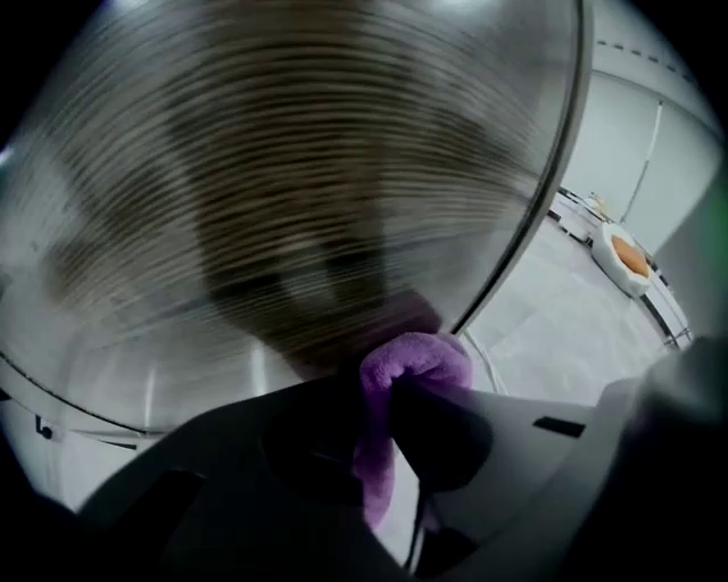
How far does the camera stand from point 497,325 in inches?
17.54

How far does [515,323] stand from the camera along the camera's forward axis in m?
0.45

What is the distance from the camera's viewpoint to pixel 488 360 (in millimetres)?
369

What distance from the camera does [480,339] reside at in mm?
412

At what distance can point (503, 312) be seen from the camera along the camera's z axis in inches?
19.05

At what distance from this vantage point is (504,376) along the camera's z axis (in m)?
0.34
